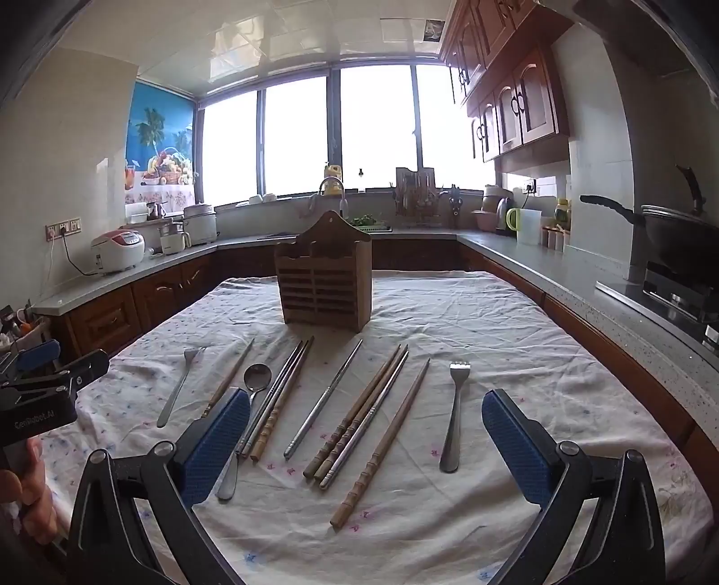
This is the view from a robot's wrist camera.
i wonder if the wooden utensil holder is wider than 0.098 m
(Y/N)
Y

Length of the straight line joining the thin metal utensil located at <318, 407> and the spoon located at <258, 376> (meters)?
0.087

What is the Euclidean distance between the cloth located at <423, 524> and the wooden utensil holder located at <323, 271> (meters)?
0.357

